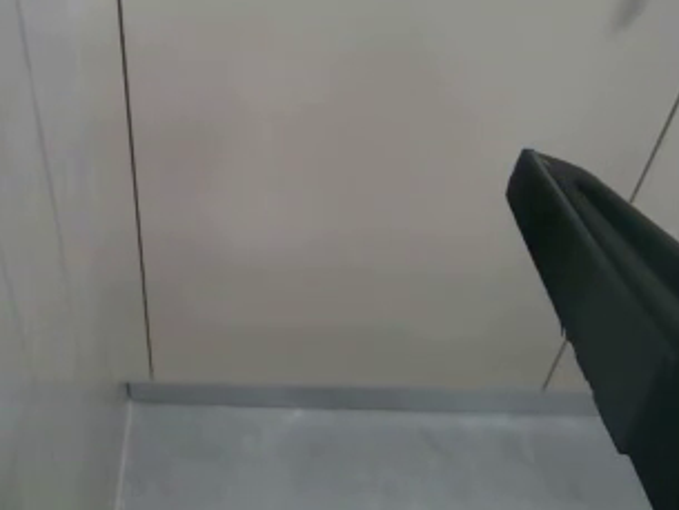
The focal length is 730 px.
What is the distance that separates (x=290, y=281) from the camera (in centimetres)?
64.6

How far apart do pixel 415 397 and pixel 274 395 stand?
0.156m

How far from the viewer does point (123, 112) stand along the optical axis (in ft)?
1.637

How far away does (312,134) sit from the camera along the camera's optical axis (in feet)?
1.780

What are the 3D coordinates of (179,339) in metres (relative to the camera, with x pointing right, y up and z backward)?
(-0.153, -0.081, -0.681)

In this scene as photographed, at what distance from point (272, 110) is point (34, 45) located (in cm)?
20.2

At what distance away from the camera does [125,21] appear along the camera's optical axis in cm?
45.3

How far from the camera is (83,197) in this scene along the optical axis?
500mm

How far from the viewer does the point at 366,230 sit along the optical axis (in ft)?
2.021

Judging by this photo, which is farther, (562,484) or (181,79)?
(562,484)

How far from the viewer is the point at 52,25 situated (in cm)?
39.0

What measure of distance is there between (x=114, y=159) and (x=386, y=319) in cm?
30.1

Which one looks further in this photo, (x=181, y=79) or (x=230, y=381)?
(x=230, y=381)

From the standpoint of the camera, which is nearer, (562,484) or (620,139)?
(620,139)

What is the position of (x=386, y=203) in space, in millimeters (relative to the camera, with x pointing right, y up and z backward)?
(35, 42, -600)

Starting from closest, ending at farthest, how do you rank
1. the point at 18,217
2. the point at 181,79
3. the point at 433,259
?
1. the point at 18,217
2. the point at 181,79
3. the point at 433,259

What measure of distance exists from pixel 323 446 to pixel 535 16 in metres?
0.507

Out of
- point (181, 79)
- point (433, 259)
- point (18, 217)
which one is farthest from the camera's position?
point (433, 259)

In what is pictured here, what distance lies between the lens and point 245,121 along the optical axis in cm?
52.5

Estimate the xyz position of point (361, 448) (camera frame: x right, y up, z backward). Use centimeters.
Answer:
(2.1, -21.2, -82.8)

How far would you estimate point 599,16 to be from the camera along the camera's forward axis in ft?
1.689

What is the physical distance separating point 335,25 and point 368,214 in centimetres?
17.2

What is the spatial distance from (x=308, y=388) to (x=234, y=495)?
14.1 cm
